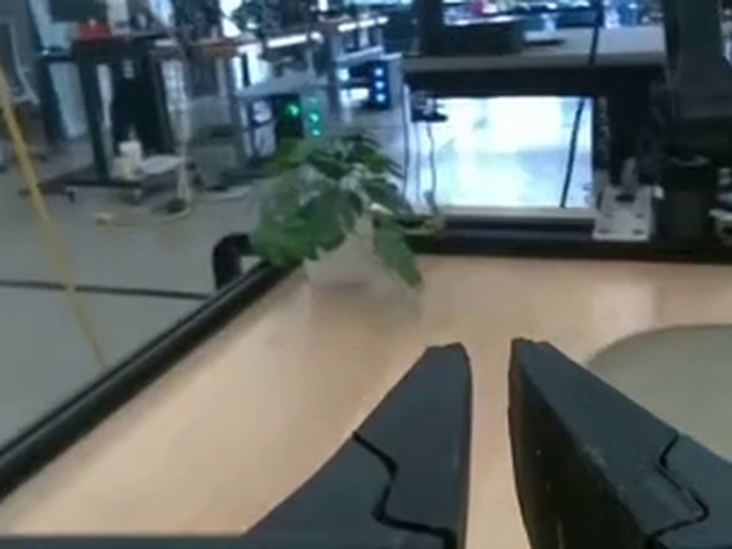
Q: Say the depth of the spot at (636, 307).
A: 24.1 in, roughly.
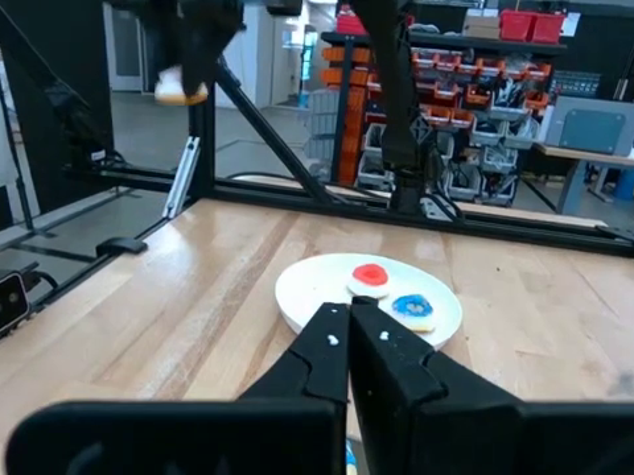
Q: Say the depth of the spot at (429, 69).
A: 79.7 in, roughly.
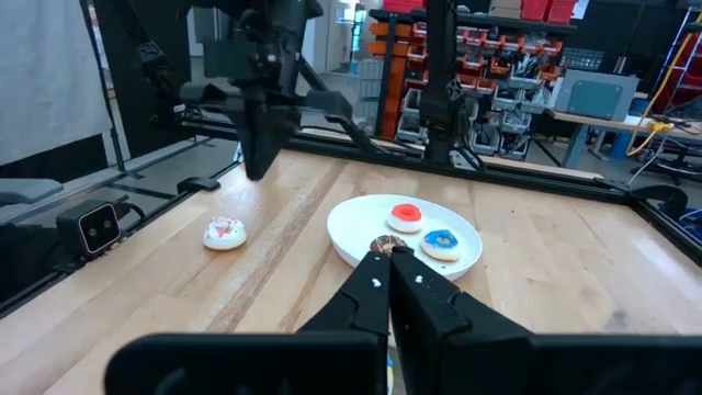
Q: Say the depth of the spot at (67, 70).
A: 80.5 in, roughly.
